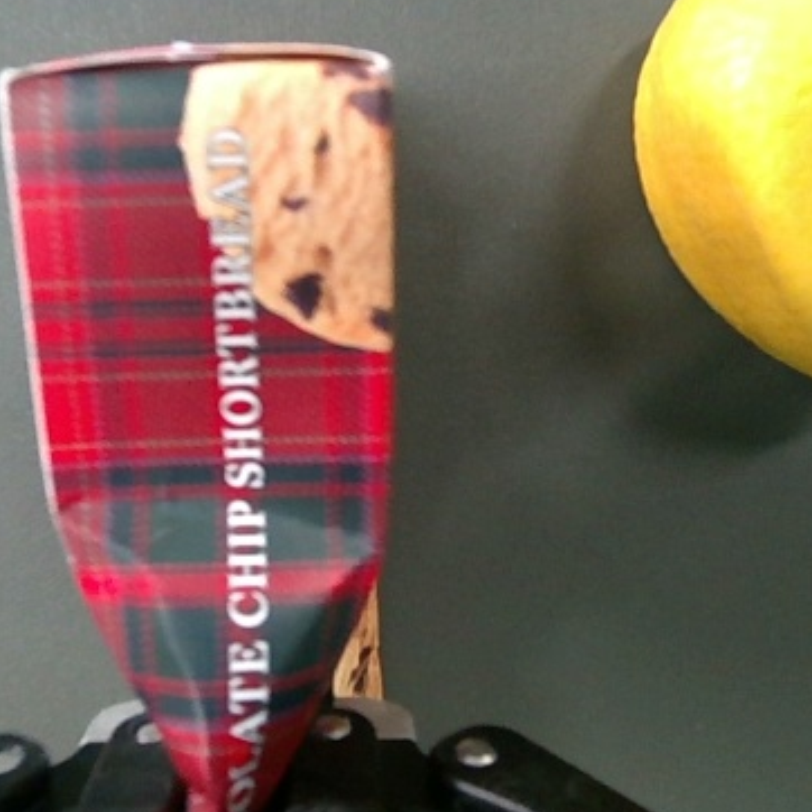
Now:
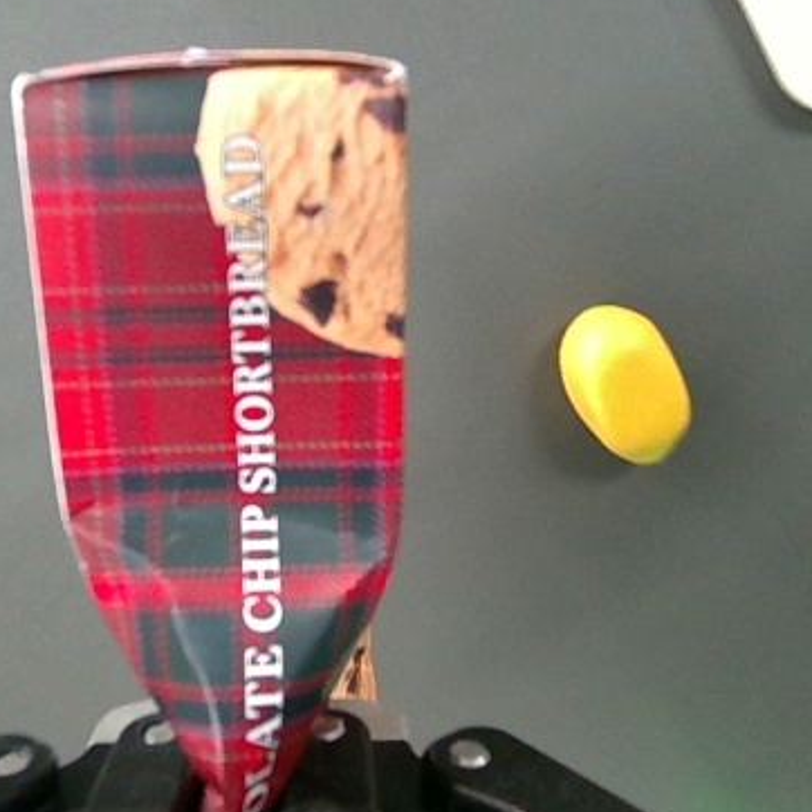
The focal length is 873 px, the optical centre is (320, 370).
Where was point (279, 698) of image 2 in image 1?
moved
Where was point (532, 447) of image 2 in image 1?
[554, 369]
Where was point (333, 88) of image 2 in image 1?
moved
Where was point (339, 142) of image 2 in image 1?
moved
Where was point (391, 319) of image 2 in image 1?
moved
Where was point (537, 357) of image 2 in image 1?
[557, 139]
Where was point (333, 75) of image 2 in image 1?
moved
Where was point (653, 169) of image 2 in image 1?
out of view
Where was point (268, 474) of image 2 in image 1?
moved
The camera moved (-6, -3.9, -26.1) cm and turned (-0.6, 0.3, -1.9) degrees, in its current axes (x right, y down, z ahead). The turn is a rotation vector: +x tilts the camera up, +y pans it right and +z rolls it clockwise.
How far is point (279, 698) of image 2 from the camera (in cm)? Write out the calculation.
In image 1: it moved, so can't triangulate
Depth by eye ≈ 9.2 cm
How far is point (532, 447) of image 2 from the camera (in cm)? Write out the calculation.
In image 1: (554, 369)
Lens distortion: small
Without the rotation = (554, 369) rotated by (0.6, -0.3, 1.9) degrees = (549, 368)
Parallax in y = 368 - 447 = -79 px
Pixels from centre = 368 - 370 = -2 px
Depth = (focal length · move down - pixels from centre · move ahead) / parallax = (873 · (-3.9) - (-2) · (-26.1)) / (-79) = (-3404.7 - 52.2) / (-79) = -3456.9 / (-79) = 43.8 cm
